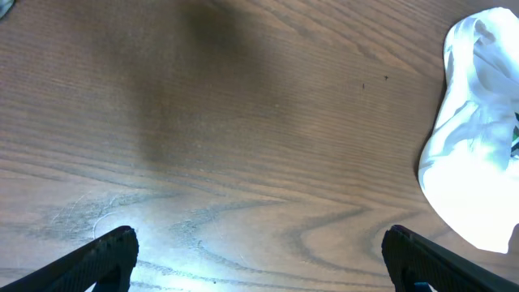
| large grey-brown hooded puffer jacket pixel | no large grey-brown hooded puffer jacket visible |
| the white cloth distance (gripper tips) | 41.3 centimeters |
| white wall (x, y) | white wall not visible |
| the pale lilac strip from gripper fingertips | not in view |
